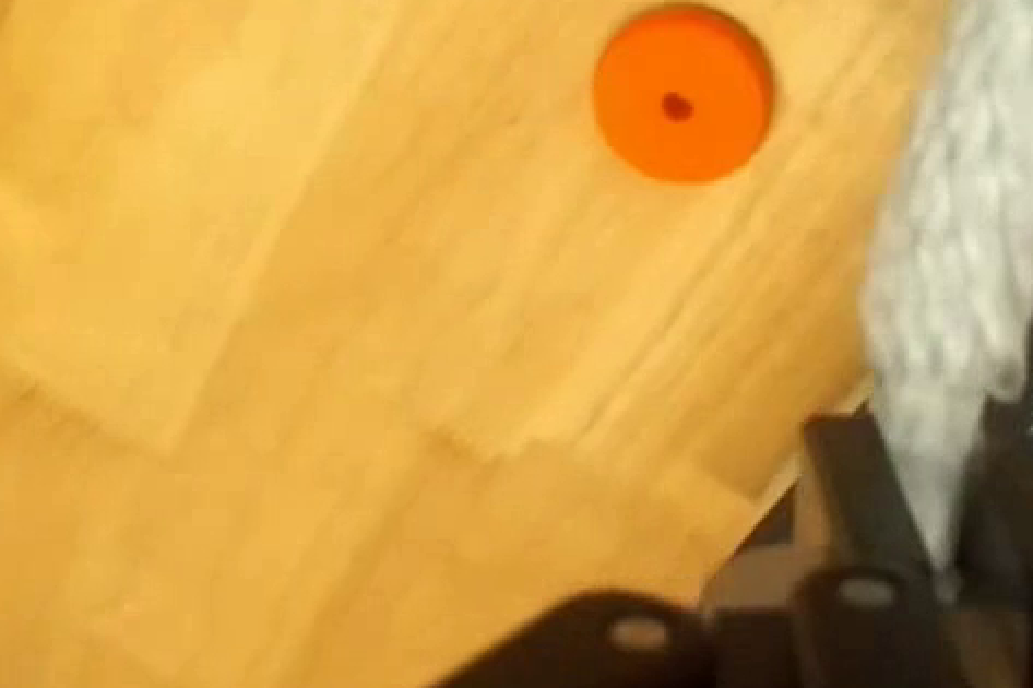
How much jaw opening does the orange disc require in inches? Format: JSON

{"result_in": 1.4}

